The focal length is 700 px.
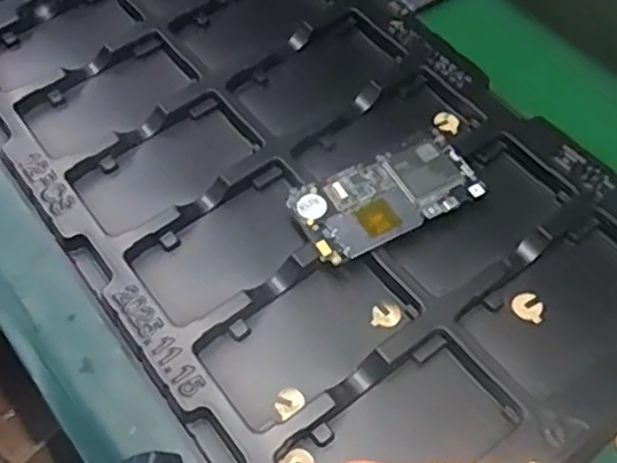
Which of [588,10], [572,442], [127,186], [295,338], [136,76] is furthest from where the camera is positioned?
[588,10]

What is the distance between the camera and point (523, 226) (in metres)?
0.49

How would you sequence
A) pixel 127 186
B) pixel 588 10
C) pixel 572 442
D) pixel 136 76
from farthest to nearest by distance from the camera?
1. pixel 588 10
2. pixel 136 76
3. pixel 127 186
4. pixel 572 442

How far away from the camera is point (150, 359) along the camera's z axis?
1.398 feet

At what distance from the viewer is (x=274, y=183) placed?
507mm

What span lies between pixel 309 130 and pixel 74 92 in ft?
0.63

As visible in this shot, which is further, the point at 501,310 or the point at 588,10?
the point at 588,10

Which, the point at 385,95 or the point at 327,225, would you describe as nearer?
the point at 327,225

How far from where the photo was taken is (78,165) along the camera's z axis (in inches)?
19.83

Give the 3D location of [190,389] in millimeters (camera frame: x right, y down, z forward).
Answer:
(-71, 94, 418)

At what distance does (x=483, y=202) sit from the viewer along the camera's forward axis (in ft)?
1.62

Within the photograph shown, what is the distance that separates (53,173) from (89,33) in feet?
0.49

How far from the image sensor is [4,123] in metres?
0.52

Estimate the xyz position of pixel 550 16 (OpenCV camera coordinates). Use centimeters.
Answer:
(38.8, -34.7, 117.2)

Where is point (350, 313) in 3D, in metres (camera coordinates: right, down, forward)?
(0.027, 0.053, 0.458)

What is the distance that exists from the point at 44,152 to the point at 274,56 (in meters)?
0.20

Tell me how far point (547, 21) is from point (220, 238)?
2.918 ft

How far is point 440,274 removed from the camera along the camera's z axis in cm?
46.5

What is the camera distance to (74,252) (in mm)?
467

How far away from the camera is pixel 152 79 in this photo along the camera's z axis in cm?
55.6

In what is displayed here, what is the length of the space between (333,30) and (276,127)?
4.36 inches

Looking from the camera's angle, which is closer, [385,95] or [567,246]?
[567,246]

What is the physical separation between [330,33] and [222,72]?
9.4 cm
